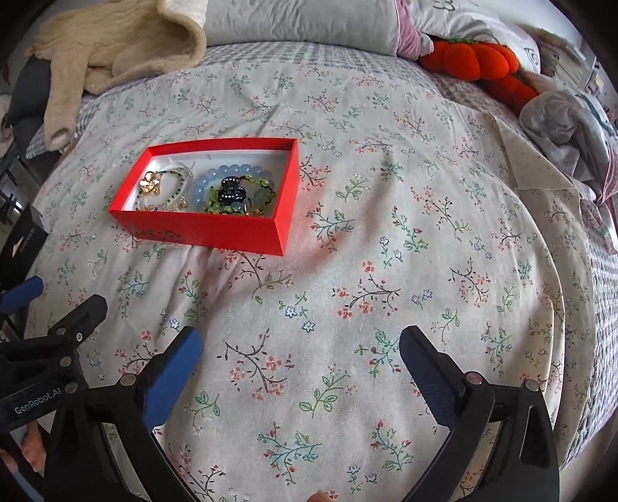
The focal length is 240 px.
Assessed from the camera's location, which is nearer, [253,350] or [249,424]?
[249,424]

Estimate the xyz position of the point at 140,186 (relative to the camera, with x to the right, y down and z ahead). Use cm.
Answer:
(-18.4, -7.3, 20.7)

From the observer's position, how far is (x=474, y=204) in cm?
24.7

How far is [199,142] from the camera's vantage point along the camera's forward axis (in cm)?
20.9

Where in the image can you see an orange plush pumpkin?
(476, 62)

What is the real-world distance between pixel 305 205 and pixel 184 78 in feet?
1.39

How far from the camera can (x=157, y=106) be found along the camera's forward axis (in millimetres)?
371

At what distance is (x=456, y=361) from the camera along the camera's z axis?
0.17m

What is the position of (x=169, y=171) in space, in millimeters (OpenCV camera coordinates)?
(-150, -88, 217)

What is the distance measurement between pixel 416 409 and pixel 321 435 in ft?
0.26

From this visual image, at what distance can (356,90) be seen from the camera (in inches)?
13.67

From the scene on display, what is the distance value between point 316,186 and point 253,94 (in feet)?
0.85

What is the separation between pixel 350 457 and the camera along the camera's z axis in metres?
0.13

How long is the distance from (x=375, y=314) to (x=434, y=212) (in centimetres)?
13.9

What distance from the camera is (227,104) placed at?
36.0 centimetres

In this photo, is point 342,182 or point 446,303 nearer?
point 446,303

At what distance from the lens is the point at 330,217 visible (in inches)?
9.05

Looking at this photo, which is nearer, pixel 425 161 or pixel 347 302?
pixel 347 302
